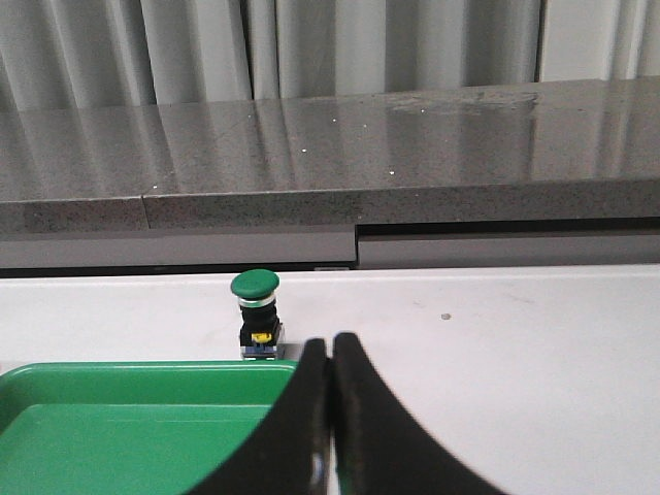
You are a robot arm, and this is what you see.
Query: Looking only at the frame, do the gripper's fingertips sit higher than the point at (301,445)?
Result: yes
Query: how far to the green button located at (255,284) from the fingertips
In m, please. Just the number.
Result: 0.286
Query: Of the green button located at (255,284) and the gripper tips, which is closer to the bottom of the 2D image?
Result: the gripper tips
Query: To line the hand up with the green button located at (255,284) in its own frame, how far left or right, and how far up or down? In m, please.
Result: 0.061 to the left and 0.104 down
